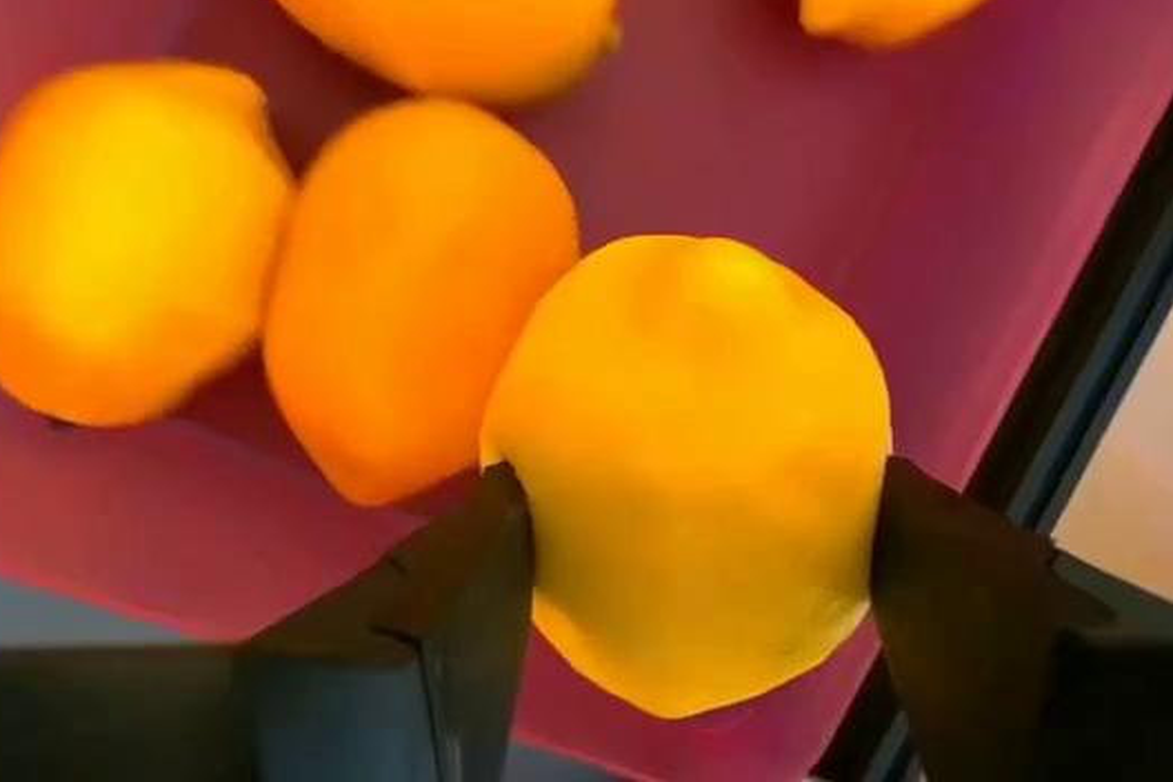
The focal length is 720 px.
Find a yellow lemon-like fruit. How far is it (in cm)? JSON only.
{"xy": [432, 234], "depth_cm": 12.0}
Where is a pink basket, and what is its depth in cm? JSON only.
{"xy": [920, 167], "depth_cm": 18.9}
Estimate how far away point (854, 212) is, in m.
0.193
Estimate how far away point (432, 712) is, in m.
0.062
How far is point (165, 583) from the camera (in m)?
0.118
